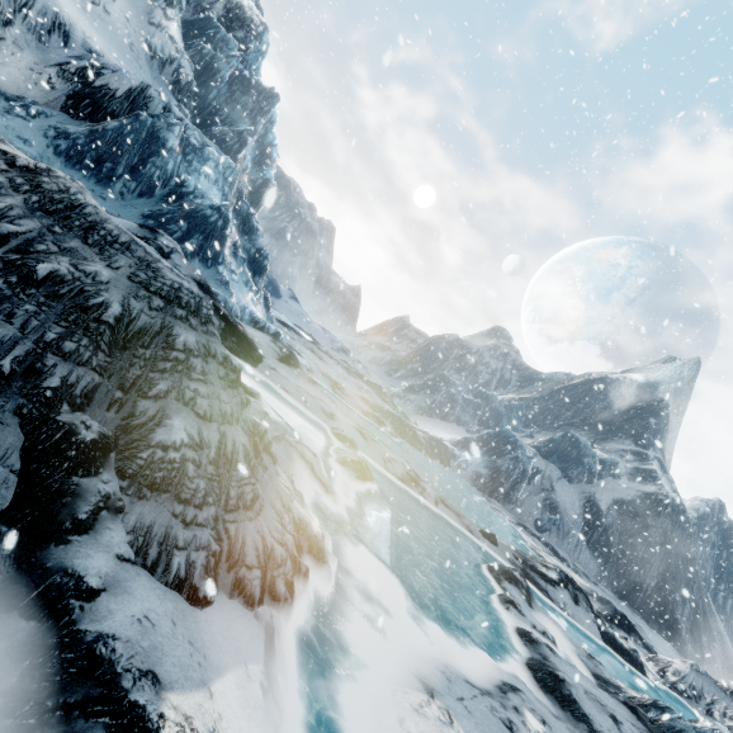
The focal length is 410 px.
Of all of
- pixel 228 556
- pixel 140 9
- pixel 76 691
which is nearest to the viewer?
pixel 76 691

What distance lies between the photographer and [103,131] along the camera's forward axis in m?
13.9

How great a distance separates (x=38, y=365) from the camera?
8.76ft

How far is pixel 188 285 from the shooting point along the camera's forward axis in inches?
161

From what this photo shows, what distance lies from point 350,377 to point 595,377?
143 feet

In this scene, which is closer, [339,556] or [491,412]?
[339,556]

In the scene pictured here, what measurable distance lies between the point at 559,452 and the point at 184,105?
42.8 metres

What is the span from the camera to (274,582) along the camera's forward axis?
3318 millimetres

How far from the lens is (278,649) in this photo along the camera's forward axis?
2.92 metres

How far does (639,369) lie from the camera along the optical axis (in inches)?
2518

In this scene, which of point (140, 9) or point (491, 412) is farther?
point (491, 412)

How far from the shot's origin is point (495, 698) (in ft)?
14.1

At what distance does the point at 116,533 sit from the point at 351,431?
9457mm

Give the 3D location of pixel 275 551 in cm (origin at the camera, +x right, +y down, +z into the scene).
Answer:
(-78, 158, 350)

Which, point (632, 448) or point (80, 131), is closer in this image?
point (80, 131)

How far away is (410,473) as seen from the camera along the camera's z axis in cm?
1240

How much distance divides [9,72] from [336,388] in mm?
15983

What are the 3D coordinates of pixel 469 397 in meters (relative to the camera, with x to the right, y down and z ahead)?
(13.13, 3.95, 51.42)

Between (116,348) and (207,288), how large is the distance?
8846 mm

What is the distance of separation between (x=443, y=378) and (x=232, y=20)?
4005cm

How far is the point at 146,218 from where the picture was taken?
14239 mm

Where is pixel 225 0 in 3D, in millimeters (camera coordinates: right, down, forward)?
(-10891, -28211, 31112)

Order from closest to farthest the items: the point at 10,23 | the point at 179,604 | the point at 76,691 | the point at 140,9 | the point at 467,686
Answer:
the point at 76,691 < the point at 179,604 < the point at 467,686 < the point at 10,23 < the point at 140,9
